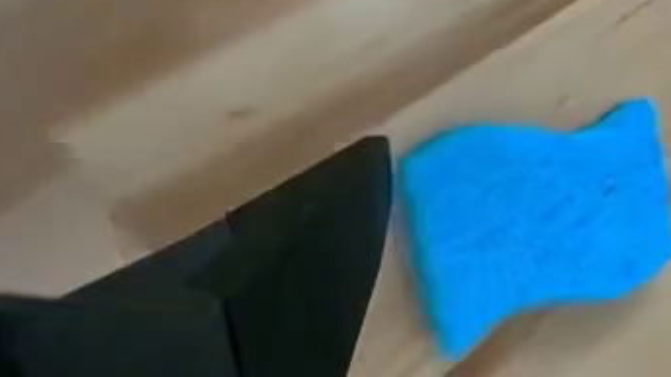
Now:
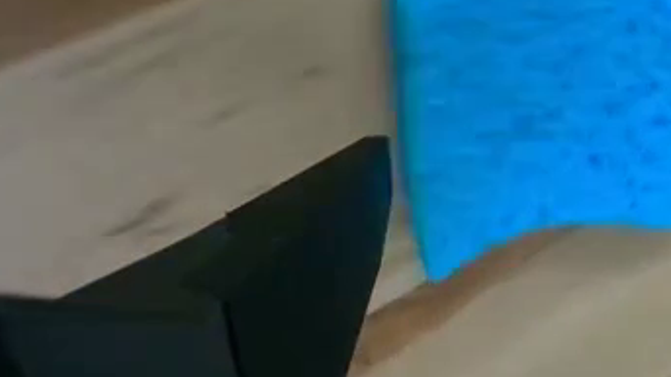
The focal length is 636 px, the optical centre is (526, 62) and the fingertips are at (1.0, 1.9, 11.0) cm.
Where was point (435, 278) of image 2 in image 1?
[454, 361]
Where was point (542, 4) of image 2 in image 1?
[490, 156]
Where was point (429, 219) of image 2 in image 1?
[443, 314]
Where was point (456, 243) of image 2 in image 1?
[465, 329]
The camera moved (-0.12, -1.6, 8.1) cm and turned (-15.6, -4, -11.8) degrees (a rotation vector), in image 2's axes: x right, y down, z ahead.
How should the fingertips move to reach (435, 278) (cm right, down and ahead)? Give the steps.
Match in image 1: (454, 361)
Lens distortion: small
With the camera's turn undone = (454, 361) rotated by (15.6, 4, 11.8) degrees = (465, 155)
Disparity in y = 155 - 278 = -123 px
Pixels from centre = 155 - 62 = 93 px
Depth = (focal length * move down - pixels from centre * move ahead) / disparity = (636 * (-1.6) - 93 * 8.1) / (-123) = (-1017.6 - 753.3) / (-123) = -1770.9 / (-123) = 14.4 cm
Right of the camera = (x - centre x) * depth / focal length = (435 - 526) * 14.4 / 636 = -2.1 cm
Down from the camera = (y - centre y) * depth / focal length = (278 - 62) * 14.4 / 636 = 4.9 cm
From the fingertips = (right, down, depth) - fingertips = (-2.1, 4.9, 14.4) - (1.0, 1.9, 11.0) = (-3.1, 3.0, 3.4) cm
Would closing now pinch that exact spot? no
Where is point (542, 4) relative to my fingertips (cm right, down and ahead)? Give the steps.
Match in image 1: (490, 156)
Lens distortion: small
With the camera's turn undone = (490, 156) rotated by (15.6, 4, 11.8) degrees = (534, -22)
Disparity in y = -22 - 4 = -26 px
Pixels from centre = -22 - 62 = -84 px
Depth = (focal length * move down - pixels from centre * move ahead) / disparity = (636 * (-1.6) - (-84) * 8.1) / (-26) = (-1017.6 - (-680.4)) / (-26) = -337.2 / (-26) = 13.0 cm
Right of the camera = (x - centre x) * depth / focal length = (542 - 526) * 13.0 / 636 = 0.3 cm
Down from the camera = (y - centre y) * depth / focal length = (4 - 62) * 13.0 / 636 = -1.2 cm
From the fingertips = (right, down, depth) - fingertips = (0.3, -1.2, 13.0) - (1.0, 1.9, 11.0) = (-0.7, -3.1, 2.0) cm
Would closing now pinch that exact spot? no
